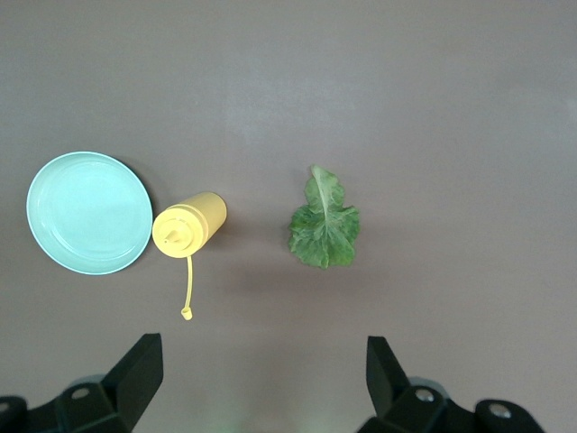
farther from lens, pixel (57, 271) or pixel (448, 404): Pixel (57, 271)
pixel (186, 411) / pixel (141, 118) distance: 20.7 inches
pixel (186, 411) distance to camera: 25.2 inches
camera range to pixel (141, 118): 21.6 inches
